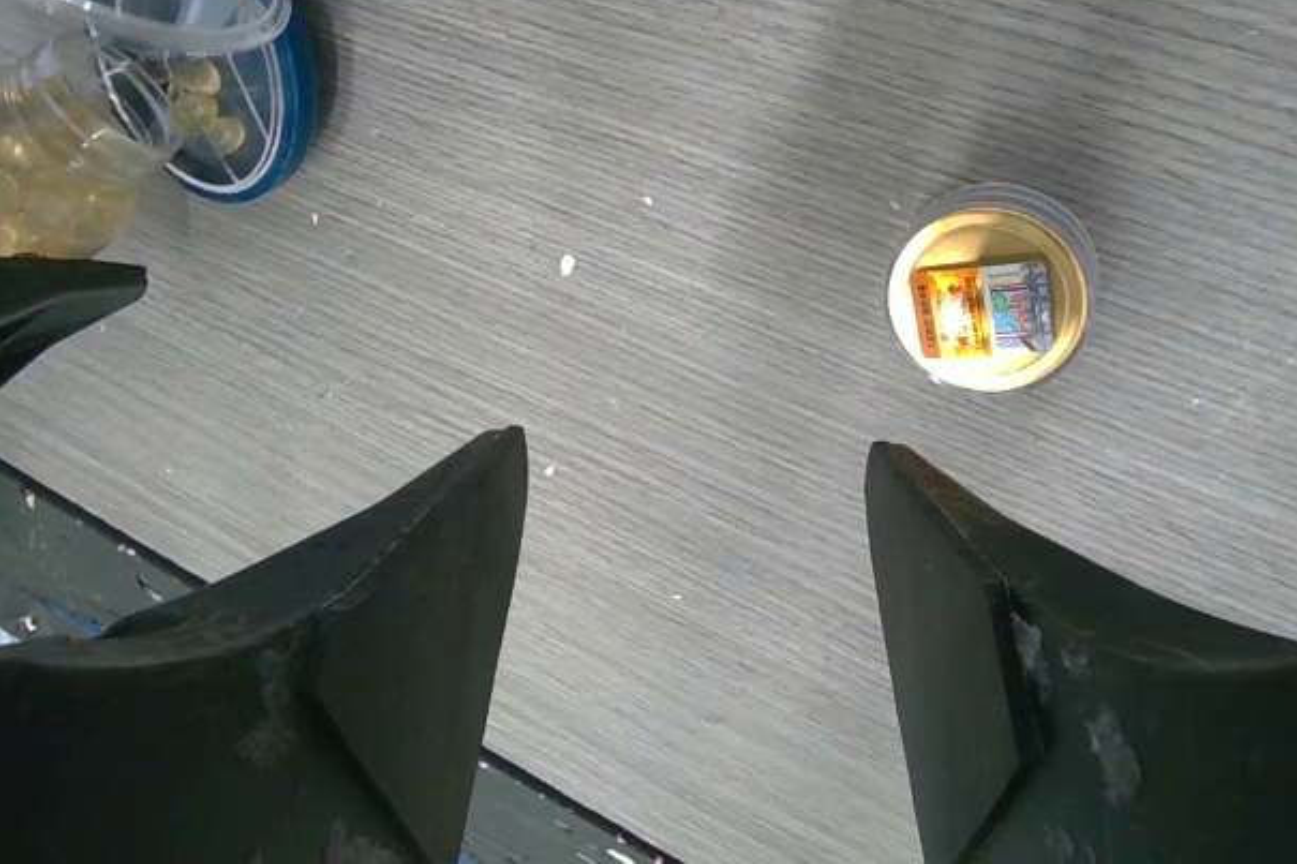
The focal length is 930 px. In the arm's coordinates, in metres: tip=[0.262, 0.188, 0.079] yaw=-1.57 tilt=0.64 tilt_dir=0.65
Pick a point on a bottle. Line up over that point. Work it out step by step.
Bottle: pixel (3, 168)
Where the gripper would land: (817, 323)
Error right in the picture ≈ -0.179 m
Error up in the picture ≈ 0.030 m
Picture right, in the arm's axes = (cos(yaw), sin(yaw)) = (cos(-1.57), sin(-1.57)) = (0.001, -1.000)
Picture up, in the arm's axes = (-sin(yaw), cos(yaw)) = (1.000, 0.001)
Move = error right · picture right + error up · picture up = -0.179 · (0.001, -1.000) + 0.030 · (1.000, 0.001) = (0.030, 0.179) m
New position = tip + move = (0.262, 0.188) + (0.030, 0.179) = (0.292, 0.367) m
Length of the move = √(0.030² + 0.179²) = 0.181 m
Lined up before the move (within 0.02 m)? 0.181 ≥ 0.02, so no
